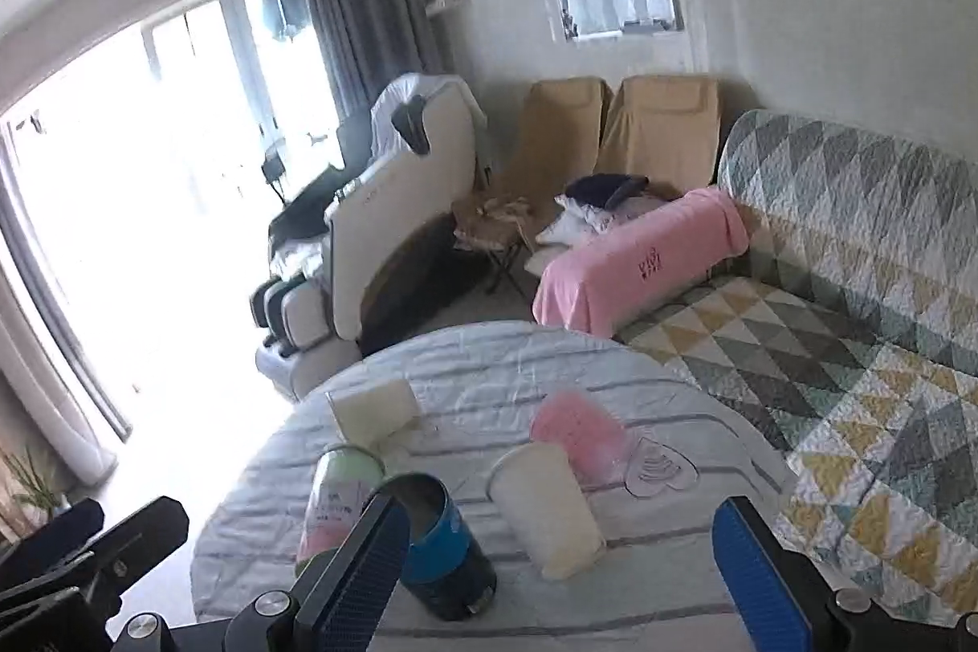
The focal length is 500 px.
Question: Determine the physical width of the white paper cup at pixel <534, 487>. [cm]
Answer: The physical width of the white paper cup at pixel <534, 487> comes out to 5.8 centimetres.

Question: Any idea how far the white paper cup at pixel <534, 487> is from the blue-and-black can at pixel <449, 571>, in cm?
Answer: From the white paper cup at pixel <534, 487> to the blue-and-black can at pixel <449, 571> it is 9.0 centimetres.

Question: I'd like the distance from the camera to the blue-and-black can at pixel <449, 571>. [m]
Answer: The distance between the lens and the blue-and-black can at pixel <449, 571> is 0.307 metres.

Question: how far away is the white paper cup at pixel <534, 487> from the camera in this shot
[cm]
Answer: Seen from the camera, the white paper cup at pixel <534, 487> lies at a depth of 35.9 centimetres.

